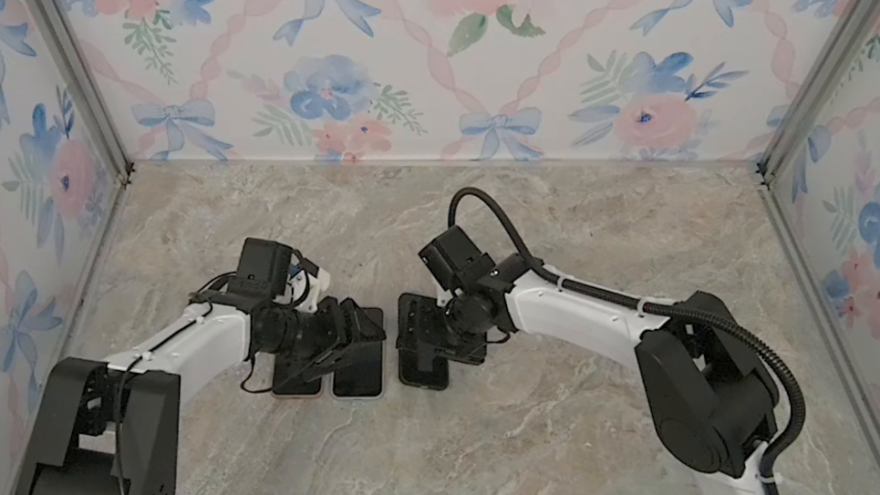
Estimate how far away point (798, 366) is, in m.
0.986
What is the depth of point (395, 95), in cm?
115.9
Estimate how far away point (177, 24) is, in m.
1.051
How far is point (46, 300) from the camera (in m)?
1.033
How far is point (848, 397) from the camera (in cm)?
97.5
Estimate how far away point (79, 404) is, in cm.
48.7
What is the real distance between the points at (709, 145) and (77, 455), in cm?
114.2
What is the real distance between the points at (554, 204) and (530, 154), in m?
0.129
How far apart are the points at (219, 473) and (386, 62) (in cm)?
66.6
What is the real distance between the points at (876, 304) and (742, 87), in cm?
39.9
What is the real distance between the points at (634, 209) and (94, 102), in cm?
93.0
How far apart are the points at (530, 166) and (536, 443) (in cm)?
52.9
